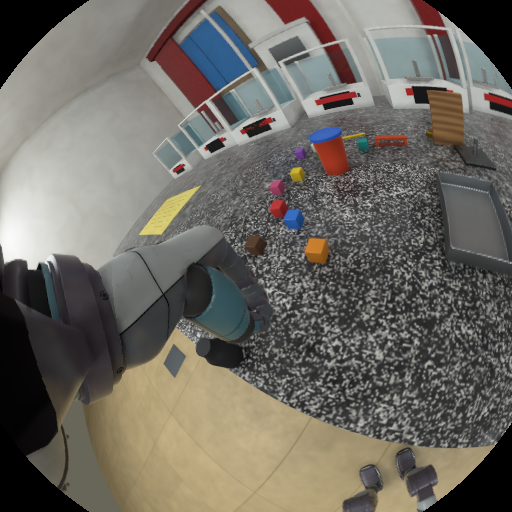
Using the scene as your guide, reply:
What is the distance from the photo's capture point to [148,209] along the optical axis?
1.838m

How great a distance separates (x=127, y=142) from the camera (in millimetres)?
1938

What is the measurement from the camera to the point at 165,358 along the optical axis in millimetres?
1528

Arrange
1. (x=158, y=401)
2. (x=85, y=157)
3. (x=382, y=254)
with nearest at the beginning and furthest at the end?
(x=382, y=254) → (x=158, y=401) → (x=85, y=157)

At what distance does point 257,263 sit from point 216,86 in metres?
2.850

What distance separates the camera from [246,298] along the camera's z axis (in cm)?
19.8

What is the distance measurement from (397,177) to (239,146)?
49.56 inches

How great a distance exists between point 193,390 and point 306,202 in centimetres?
157.1

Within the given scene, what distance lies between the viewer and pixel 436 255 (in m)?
0.200

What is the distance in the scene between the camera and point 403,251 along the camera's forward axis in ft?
0.795

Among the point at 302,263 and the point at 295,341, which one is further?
the point at 302,263

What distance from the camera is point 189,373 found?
4.239 ft

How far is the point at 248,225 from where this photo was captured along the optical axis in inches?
20.33

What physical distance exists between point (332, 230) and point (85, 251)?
9.353 ft

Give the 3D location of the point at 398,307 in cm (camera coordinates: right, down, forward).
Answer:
(20.7, 7.5, 20.4)

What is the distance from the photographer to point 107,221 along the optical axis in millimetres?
1967

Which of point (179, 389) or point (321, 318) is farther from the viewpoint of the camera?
point (179, 389)

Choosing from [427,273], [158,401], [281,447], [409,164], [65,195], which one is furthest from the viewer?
[65,195]

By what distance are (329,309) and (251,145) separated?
3.939 feet

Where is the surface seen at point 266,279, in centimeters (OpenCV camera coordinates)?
(2.1, 4.7, 36.8)

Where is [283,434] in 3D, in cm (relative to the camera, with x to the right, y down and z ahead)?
(16.1, 104.5, 70.8)

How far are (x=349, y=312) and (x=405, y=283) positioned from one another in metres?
0.102

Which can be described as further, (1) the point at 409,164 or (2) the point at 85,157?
(2) the point at 85,157
